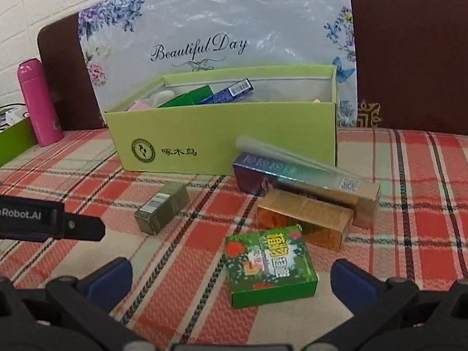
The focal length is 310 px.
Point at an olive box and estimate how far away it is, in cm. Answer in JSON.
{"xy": [162, 208], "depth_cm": 29.5}
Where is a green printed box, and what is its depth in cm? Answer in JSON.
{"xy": [270, 266], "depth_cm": 21.8}
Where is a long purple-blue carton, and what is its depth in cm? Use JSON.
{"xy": [296, 175], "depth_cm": 27.8}
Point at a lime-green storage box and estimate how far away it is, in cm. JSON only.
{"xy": [229, 142], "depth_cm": 33.1}
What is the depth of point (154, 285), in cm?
23.8
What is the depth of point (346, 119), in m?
0.434
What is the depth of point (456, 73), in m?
0.332
